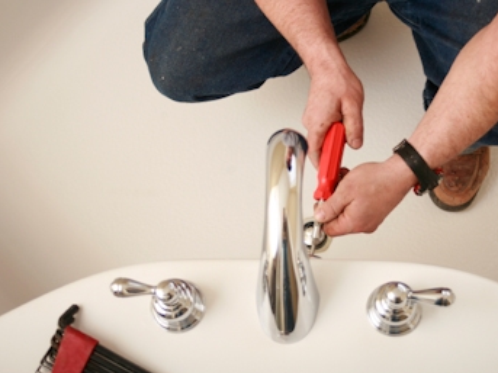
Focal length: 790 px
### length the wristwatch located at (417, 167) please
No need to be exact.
Approximately 7 centimetres.

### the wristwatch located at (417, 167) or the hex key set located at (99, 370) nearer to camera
The hex key set is closest.

